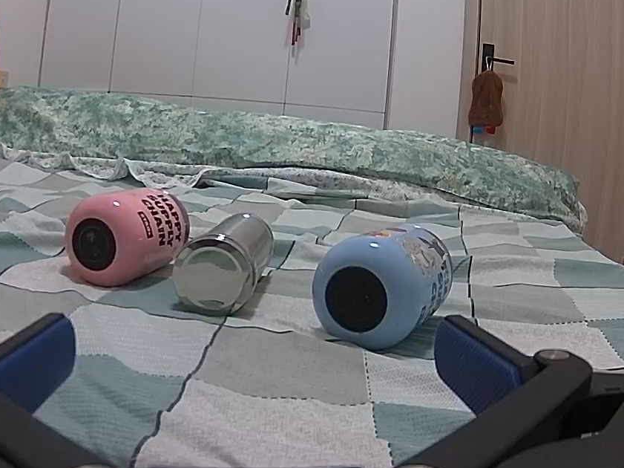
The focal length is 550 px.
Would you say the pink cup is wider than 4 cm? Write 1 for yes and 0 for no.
1
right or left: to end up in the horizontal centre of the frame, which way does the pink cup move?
Right.
